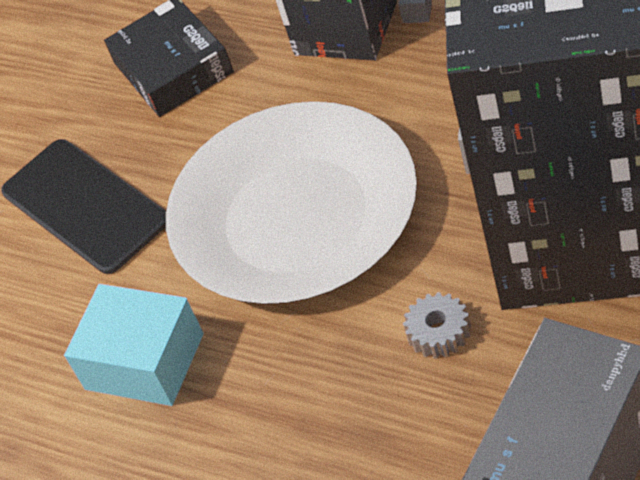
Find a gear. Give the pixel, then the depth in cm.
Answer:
(439, 335), 113.7 cm

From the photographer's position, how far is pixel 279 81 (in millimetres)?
1341

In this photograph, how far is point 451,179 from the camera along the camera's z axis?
124.0 cm

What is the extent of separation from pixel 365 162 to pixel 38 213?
260mm

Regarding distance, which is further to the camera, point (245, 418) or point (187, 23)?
point (187, 23)

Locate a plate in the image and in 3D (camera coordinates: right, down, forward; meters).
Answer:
(290, 202), at (-0.022, -0.028, 1.255)

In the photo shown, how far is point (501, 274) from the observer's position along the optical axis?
1124 mm

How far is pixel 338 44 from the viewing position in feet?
4.356

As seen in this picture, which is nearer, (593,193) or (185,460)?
(593,193)

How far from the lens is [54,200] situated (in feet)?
4.276

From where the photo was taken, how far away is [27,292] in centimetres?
126.2

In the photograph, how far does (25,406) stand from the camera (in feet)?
3.926

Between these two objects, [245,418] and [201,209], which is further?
[201,209]

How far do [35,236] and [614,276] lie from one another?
0.456 meters

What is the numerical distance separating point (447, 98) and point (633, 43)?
0.347 meters

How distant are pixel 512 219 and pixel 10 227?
434 mm

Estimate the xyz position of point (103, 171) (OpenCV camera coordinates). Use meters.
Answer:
(-0.171, -0.054, 1.311)

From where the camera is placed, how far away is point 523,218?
3.528 ft

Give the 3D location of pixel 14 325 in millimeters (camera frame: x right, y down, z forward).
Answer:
(-229, 64, 1245)
